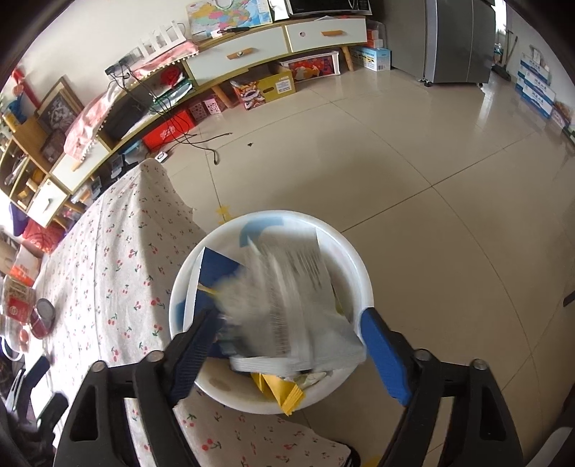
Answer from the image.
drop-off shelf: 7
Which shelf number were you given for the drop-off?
Shelf 7
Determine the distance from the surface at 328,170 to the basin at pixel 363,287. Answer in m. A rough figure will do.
about 0.54 m
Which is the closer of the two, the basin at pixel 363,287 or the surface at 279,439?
the basin at pixel 363,287
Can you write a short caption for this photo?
A gripper reaches over a white tub of assorted items beside a table with a floral cloth.
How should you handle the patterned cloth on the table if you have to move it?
Clear whatever is sitting on it first, then lift it gently so nothing gets pulled off.
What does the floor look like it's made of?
Ceramic or stone tiles
